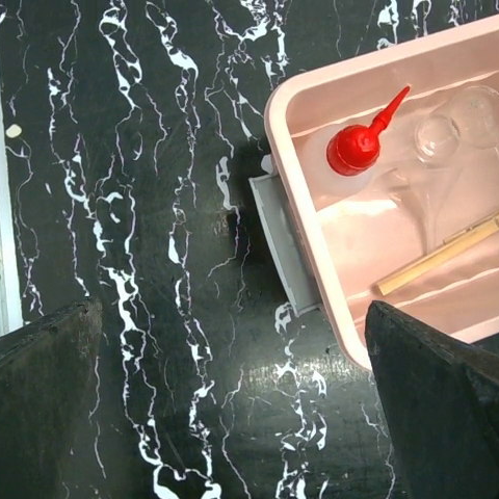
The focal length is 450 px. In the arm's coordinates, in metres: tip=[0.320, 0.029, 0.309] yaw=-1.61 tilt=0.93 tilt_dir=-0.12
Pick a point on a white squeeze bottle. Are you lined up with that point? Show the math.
White squeeze bottle: pixel (339, 151)
Going straight down, the gripper lands at: (201, 286)
Offset right in the image ≈ 0.090 m
Offset up in the image ≈ 0.098 m
Image right, in the arm's axes = (cos(yaw), sin(yaw)) = (cos(-1.61), sin(-1.61)) = (-0.039, -0.999)
Image up, in the arm's axes = (-sin(yaw), cos(yaw)) = (0.999, -0.039)
Move = offset right × image right + offset up × image up = 0.090 × (-0.039, -0.999) + 0.098 × (0.999, -0.039) = (0.094, -0.094) m
Target = tip + move = (0.320, 0.029) + (0.094, -0.094) = (0.414, -0.065) m
Length of the move = √(0.094² + (-0.094)²) = 0.133 m
Lined up (within 0.02 m)? 0.133 ≥ 0.02, so no
